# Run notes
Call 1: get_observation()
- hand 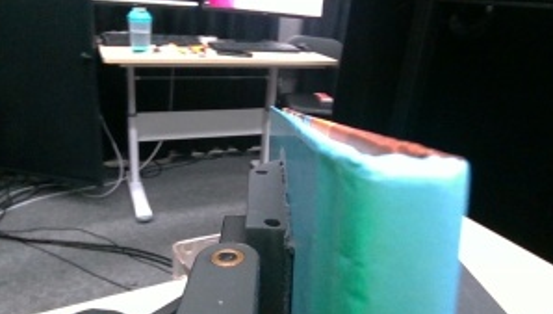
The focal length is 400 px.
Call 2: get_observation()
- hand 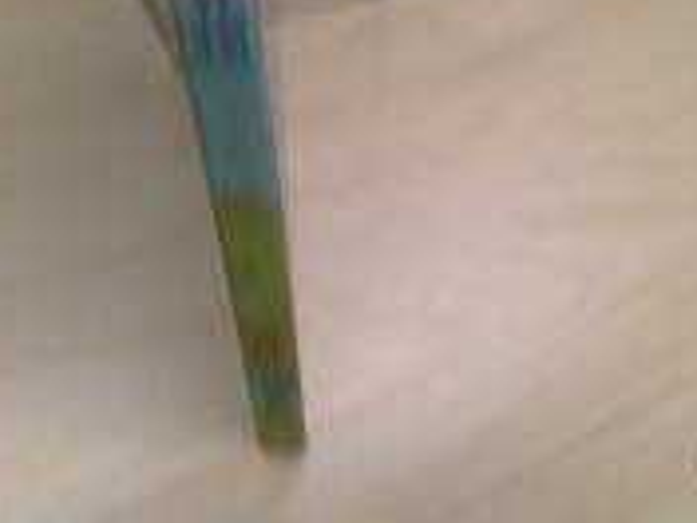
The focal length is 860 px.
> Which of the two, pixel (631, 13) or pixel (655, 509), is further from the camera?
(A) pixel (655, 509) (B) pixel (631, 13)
B
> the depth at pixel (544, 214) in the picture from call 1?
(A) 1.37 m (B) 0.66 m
A
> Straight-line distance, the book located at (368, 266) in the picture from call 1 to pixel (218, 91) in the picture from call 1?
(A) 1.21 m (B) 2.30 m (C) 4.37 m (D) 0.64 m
B
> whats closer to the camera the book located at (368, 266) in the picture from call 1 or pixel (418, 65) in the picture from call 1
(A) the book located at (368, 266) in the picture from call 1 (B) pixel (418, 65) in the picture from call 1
A
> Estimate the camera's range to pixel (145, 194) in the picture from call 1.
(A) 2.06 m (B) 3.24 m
A
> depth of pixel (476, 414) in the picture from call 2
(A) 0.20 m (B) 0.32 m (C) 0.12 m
A
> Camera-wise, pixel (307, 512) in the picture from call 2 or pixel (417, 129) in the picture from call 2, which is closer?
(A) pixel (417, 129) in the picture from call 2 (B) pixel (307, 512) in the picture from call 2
B
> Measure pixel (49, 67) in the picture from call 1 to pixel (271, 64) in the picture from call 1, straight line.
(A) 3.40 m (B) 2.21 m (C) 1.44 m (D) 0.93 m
D
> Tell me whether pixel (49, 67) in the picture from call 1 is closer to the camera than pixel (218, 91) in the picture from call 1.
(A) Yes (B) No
A
